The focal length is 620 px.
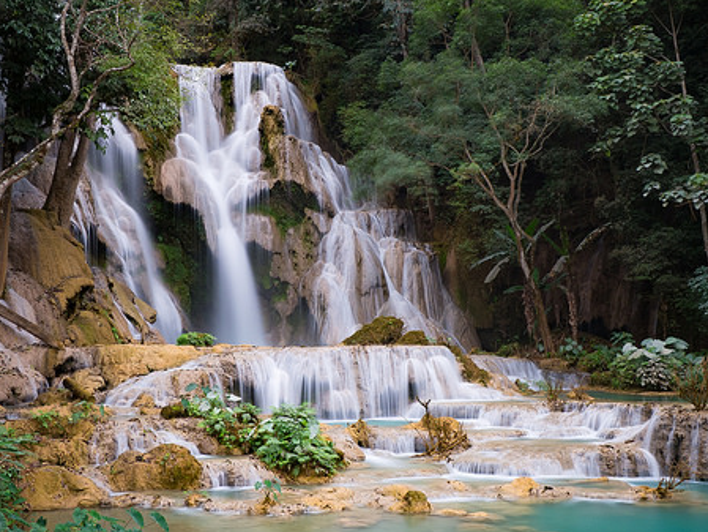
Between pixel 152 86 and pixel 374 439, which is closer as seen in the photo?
pixel 374 439

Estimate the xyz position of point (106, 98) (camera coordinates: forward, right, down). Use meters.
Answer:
(12.24, -4.95, -3.34)

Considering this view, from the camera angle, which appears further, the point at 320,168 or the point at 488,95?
the point at 320,168

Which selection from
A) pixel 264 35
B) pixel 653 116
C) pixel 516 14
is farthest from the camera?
pixel 264 35

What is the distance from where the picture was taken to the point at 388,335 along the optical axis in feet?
47.4

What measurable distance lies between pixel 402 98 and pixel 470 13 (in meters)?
3.16

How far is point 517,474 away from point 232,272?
41.7ft

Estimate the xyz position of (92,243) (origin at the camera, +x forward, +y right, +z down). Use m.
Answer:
(15.41, -6.63, -0.56)

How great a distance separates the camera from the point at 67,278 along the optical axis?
12.9 metres

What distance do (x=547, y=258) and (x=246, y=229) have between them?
33.5 feet

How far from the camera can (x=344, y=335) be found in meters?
18.1

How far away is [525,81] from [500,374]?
8249 millimetres

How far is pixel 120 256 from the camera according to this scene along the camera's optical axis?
53.0ft

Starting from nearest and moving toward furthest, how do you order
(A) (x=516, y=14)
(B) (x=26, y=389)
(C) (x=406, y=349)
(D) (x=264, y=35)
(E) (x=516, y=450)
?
(E) (x=516, y=450) < (B) (x=26, y=389) < (C) (x=406, y=349) < (A) (x=516, y=14) < (D) (x=264, y=35)

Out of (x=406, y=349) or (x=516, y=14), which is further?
(x=516, y=14)

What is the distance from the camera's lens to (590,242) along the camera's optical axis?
1931 centimetres

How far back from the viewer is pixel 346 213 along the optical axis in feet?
66.7

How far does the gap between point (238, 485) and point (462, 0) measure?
18.0m

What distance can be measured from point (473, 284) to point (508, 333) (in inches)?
78.1

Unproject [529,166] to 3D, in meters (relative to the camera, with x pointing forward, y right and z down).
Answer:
(22.20, 6.09, -3.47)

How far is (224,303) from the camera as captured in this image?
720 inches

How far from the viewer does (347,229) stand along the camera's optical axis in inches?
767

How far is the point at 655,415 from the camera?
7.94m
